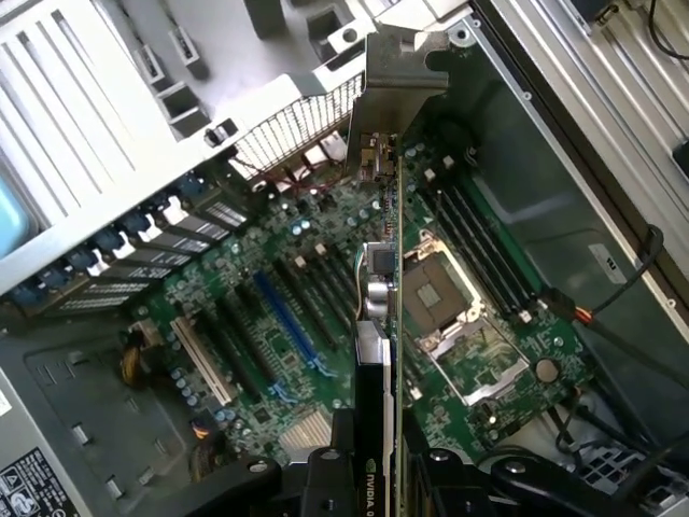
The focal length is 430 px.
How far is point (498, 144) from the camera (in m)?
0.301
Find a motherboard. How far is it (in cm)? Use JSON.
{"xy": [250, 323], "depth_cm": 38.0}
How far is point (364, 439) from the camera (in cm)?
11.9
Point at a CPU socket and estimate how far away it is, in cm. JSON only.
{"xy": [444, 306], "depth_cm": 37.6}
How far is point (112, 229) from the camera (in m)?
0.263
